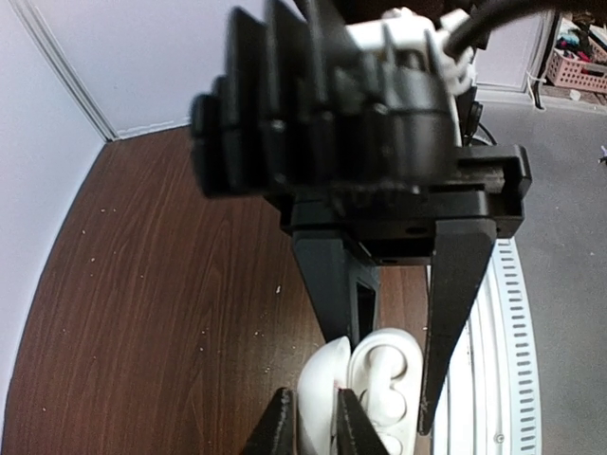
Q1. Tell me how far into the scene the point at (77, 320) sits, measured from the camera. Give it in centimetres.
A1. 41.8 centimetres

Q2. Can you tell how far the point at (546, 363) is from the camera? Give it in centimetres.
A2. 28.2 centimetres

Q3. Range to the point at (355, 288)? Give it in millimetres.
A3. 114 millimetres

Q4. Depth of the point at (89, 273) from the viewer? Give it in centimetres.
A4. 46.2 centimetres

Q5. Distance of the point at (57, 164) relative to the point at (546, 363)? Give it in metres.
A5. 0.944 metres

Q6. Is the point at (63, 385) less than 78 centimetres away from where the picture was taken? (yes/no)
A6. yes

